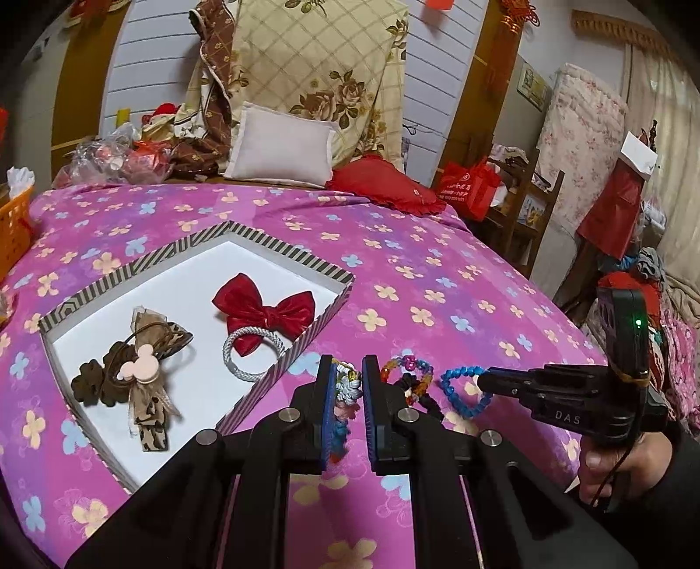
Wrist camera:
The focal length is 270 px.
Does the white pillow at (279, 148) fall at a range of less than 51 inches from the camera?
yep
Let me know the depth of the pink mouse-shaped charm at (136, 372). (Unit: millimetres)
around 148 millimetres
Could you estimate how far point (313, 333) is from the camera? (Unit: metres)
around 0.272 metres
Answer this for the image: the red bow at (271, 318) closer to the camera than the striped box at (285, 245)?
yep
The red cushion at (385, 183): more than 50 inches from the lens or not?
nope
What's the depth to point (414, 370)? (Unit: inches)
around 11.4 inches
